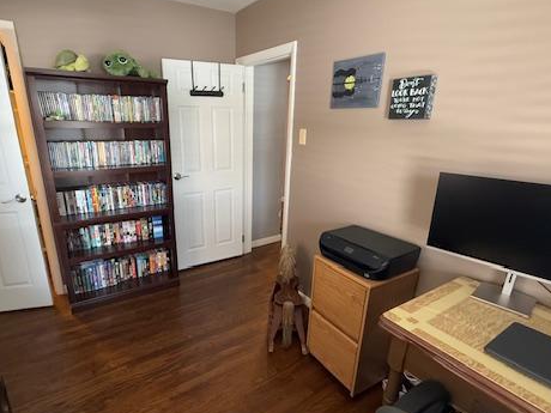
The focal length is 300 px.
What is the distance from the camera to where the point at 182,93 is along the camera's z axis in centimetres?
269

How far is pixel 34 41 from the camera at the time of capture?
6.89 feet

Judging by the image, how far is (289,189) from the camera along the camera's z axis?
102 inches

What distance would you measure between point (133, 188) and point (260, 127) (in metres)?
1.59

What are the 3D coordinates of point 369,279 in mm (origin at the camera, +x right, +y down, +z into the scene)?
(469, 379, 1567)

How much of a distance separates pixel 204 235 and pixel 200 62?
5.43ft

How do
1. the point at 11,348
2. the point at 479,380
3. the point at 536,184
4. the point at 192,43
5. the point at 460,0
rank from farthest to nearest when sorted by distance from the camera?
the point at 192,43, the point at 11,348, the point at 460,0, the point at 536,184, the point at 479,380

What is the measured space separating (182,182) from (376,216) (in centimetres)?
180

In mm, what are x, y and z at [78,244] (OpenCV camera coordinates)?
(-1673, 328, 2358)

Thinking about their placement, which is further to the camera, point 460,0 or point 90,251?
point 90,251

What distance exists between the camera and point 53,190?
81.5 inches

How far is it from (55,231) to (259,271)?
1.86 m

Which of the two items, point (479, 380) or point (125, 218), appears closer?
point (479, 380)

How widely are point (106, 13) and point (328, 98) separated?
6.36 feet

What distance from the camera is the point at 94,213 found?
7.68ft

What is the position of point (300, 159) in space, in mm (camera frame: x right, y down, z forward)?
(179, -367, 2449)

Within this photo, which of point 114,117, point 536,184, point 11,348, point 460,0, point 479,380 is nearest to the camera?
point 479,380

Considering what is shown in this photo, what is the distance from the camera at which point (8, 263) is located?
2124mm

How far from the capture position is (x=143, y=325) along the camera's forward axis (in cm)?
215

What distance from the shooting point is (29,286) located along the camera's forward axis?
221cm

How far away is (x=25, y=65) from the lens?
6.90 feet

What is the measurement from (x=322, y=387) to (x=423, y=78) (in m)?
1.78
